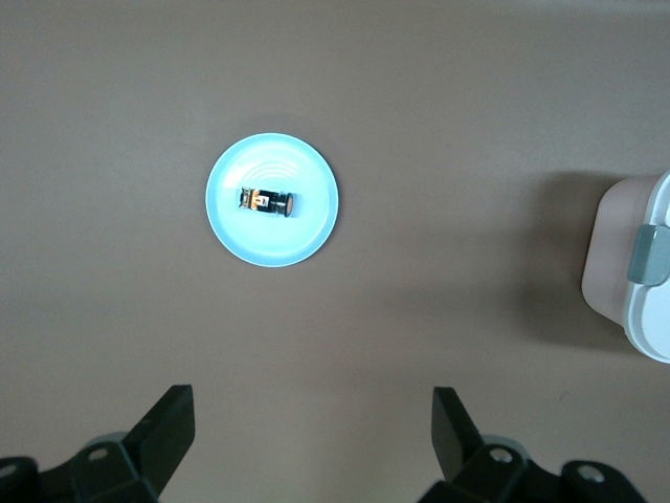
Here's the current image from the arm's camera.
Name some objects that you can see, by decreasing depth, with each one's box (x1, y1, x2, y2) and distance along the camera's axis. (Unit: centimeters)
1. blue plate: [205, 133, 338, 267], 57.0 cm
2. white plastic container: [582, 172, 670, 363], 47.2 cm

